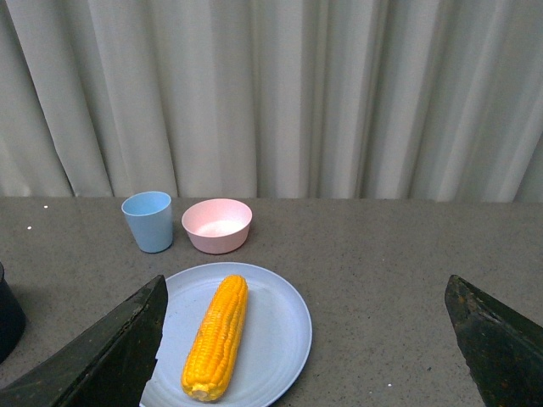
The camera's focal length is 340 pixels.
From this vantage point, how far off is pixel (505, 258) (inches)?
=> About 21.4 inches.
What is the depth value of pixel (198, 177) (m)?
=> About 0.708 meters.
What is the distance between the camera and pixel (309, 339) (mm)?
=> About 376 millimeters.
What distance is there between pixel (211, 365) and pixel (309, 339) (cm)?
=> About 11.2 centimeters.
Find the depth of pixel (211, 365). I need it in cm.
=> About 32.7 centimeters.
